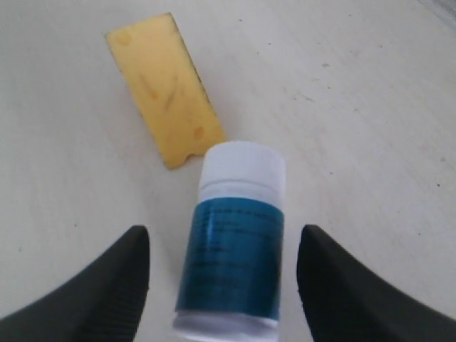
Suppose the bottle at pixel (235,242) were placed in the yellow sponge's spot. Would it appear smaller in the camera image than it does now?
yes
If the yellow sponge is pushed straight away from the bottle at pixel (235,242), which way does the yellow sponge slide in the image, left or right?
left
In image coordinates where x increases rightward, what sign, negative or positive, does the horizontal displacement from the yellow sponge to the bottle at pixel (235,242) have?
positive
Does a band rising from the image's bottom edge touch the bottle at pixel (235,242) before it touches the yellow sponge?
yes
